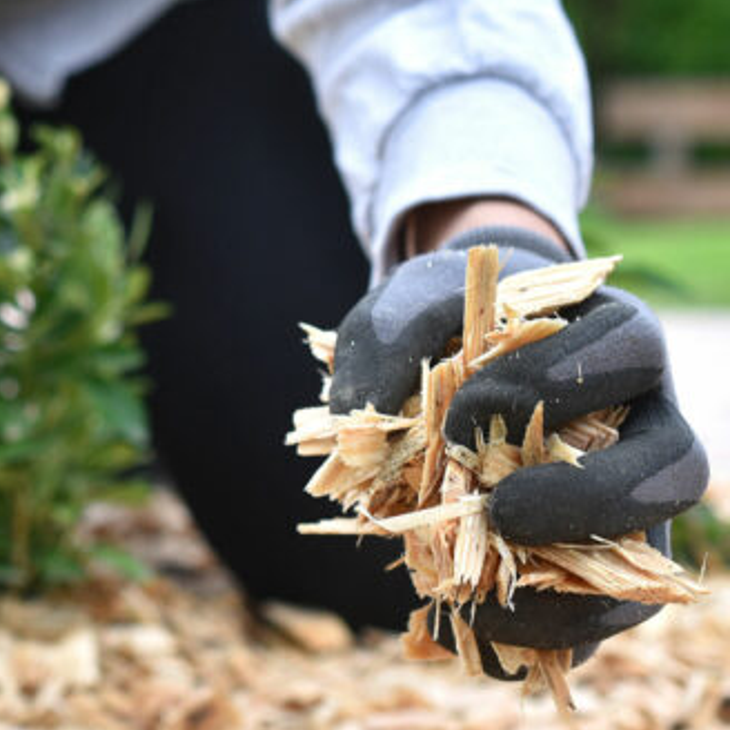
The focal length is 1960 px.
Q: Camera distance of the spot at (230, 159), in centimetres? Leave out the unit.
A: 95.9
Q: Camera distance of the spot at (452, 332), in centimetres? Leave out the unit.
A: 53.7
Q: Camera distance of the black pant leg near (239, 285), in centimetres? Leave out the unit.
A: 94.6
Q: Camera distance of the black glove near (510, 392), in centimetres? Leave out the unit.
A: 50.8
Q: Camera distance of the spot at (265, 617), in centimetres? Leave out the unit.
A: 95.6
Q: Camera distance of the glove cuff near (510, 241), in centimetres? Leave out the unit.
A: 57.4
